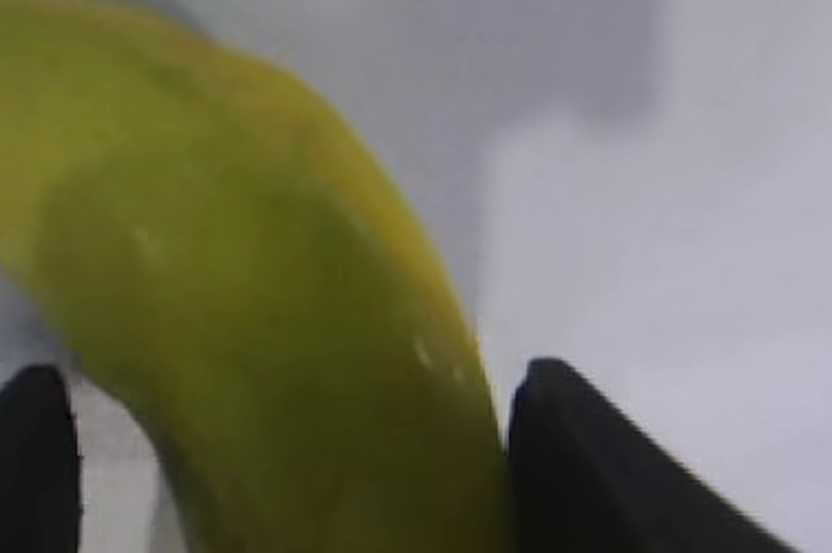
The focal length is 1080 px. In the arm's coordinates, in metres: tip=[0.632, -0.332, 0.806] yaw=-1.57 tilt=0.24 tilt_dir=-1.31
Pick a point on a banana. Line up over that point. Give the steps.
Banana: pixel (253, 343)
Going straight down, the gripper lands at: (287, 393)
Gap right in the image ~ -0.009 m
Gap up in the image ~ 0.020 m
Image right, in the arm's axes = (cos(yaw), sin(yaw)) = (cos(-1.57), sin(-1.57)) = (0.001, -1.000)
Image up, in the arm's axes = (-sin(yaw), cos(yaw)) = (1.000, 0.001)
Move = gap right * image right + gap up * image up = -0.009 * (0.001, -1.000) + 0.020 * (1.000, 0.001) = (0.020, 0.009) m
Target = tip + move = (0.632, -0.332) + (0.020, 0.009) = (0.652, -0.323) m
Length of the move = sqrt(0.020**2 + 0.009**2) = 0.022 m
Lined up before the move (within 0.02 m)? 0.022 >= 0.02, so no
